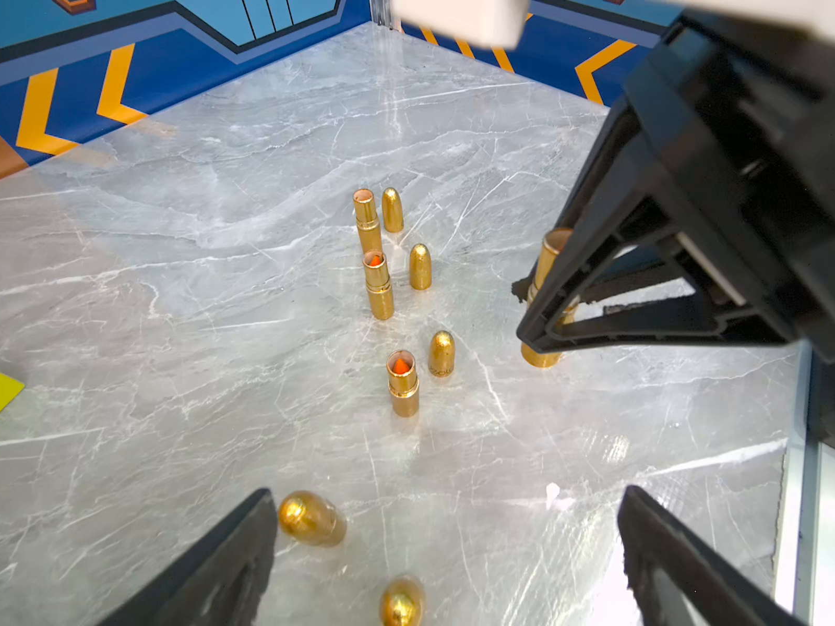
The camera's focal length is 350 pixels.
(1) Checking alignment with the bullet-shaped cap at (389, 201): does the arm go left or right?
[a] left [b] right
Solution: [a] left
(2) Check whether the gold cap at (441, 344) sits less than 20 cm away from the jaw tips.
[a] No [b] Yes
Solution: [b] Yes
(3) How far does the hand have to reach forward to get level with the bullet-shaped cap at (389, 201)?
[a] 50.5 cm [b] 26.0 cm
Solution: [b] 26.0 cm
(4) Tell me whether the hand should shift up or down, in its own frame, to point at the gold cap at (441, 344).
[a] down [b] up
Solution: [a] down
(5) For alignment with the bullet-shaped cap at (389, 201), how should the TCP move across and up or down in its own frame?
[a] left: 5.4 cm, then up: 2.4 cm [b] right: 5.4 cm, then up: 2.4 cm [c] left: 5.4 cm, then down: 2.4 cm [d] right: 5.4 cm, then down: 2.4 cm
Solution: [a] left: 5.4 cm, then up: 2.4 cm
